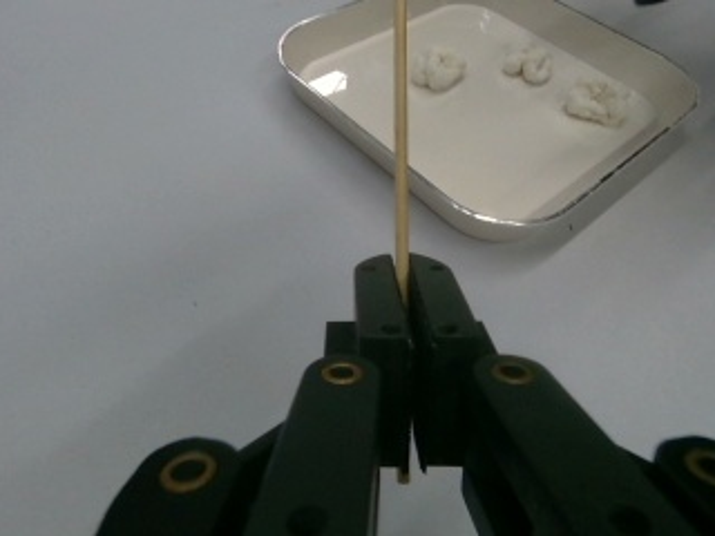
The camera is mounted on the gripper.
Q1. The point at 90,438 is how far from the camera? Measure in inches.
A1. 5.3 inches.

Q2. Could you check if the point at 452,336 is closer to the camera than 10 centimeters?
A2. Yes.

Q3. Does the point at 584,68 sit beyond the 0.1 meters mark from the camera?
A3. Yes.

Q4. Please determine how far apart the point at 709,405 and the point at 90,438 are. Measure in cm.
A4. 18.6 centimeters.

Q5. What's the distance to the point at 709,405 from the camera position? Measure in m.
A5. 0.152 meters.

